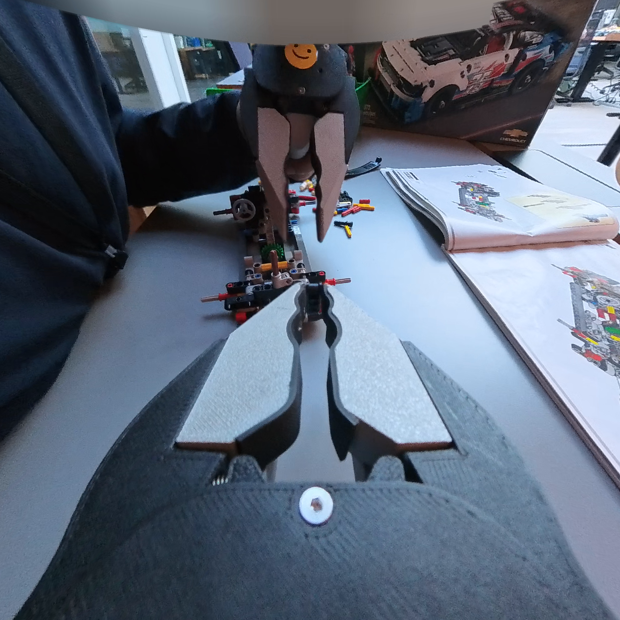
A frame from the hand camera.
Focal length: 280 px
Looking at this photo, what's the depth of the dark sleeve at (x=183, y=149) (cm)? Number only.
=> 32.4
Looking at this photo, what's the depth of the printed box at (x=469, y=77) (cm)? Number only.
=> 56.2
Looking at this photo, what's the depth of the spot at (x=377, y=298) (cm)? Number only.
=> 26.5
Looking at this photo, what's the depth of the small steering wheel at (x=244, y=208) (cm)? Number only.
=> 29.9
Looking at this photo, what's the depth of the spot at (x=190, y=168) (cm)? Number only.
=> 33.7
